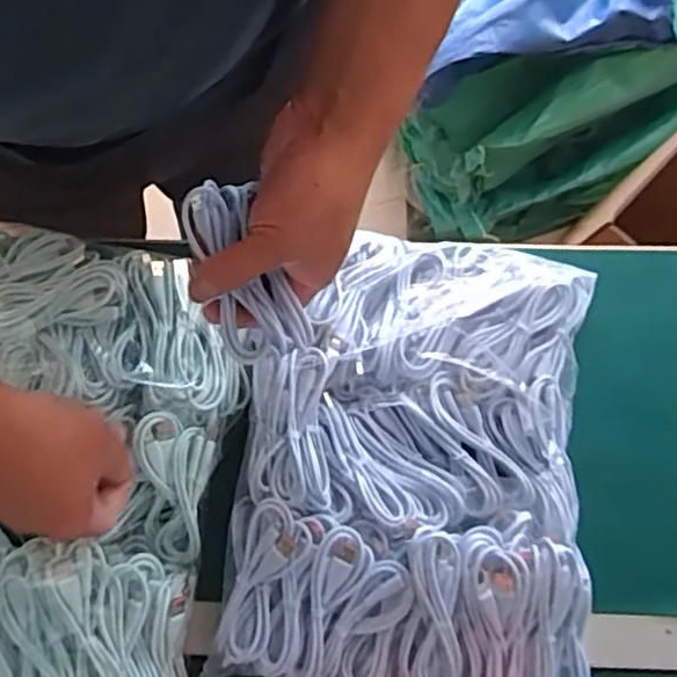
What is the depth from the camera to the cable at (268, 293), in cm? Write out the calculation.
Edge pixels: (213, 181), (278, 355)
Actual size across the view ≈ 11.3 cm
Size in the image = sqrt((278 - 213)^2 + (355 - 181)^2) = 186 px
Focal length ≈ 700 px
Distance = focal length * actual size / size in the image = 700 * 11.3 / 186 = 42.5 cm
